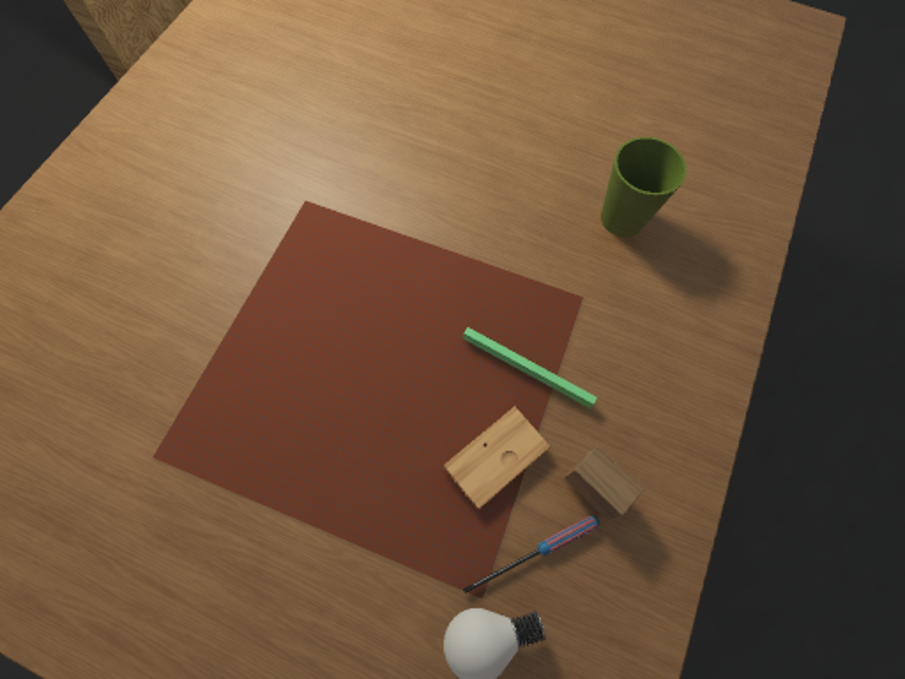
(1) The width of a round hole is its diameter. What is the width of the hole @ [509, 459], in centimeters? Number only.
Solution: 1.7
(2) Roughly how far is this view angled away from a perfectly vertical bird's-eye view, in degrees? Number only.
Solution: 22
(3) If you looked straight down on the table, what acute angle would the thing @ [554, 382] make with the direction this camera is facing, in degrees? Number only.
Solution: 62
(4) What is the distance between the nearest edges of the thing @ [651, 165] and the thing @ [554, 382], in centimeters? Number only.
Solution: 20.6
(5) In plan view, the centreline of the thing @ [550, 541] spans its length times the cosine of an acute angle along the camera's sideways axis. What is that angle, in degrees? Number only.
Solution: 26
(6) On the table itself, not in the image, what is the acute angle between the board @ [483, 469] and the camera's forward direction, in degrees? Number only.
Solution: 48
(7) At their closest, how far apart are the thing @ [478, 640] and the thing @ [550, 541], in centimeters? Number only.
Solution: 1.7
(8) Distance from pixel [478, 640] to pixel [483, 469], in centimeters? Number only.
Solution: 15.4
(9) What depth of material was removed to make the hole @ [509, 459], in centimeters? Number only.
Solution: 0.3
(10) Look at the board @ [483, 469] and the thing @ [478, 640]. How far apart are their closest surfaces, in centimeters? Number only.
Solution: 8.8
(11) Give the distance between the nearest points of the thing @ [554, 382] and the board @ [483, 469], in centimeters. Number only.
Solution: 4.4
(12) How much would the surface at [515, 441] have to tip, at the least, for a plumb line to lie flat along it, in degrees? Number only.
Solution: 89
